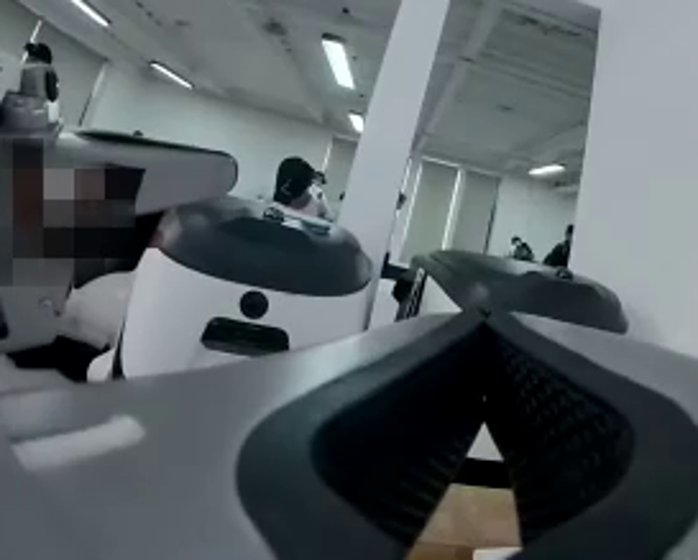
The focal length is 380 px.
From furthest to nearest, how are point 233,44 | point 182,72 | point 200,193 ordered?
point 182,72 → point 233,44 → point 200,193

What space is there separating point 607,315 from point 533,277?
0.205m

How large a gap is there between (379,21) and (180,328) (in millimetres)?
2657

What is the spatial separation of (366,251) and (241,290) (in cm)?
79.0

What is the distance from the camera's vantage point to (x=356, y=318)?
2.969 ft

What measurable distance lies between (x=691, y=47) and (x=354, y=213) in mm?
1313

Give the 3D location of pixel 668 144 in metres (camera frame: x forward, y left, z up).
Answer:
(0.809, -0.905, 0.329)

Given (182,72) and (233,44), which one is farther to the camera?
(182,72)

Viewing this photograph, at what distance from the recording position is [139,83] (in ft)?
19.704

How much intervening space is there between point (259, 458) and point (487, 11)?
233.5cm

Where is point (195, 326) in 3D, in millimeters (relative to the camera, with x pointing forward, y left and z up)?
(801, 291, -96)

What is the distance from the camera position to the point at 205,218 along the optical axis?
2.621 ft

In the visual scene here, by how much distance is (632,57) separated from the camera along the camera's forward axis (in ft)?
3.235

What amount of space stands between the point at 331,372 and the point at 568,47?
2.900 m

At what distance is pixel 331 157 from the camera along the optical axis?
6.061 m

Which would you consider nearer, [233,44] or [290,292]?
[290,292]

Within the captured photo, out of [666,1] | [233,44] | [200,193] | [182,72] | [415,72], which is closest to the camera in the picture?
[200,193]

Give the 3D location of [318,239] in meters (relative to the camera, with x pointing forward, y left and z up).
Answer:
(0.851, 0.065, 0.083)

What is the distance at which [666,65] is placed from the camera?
791 mm

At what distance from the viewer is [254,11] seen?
2.806 m

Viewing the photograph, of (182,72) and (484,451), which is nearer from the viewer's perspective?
(484,451)

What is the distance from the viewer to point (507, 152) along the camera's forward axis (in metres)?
5.228

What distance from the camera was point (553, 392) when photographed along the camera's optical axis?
8.3cm
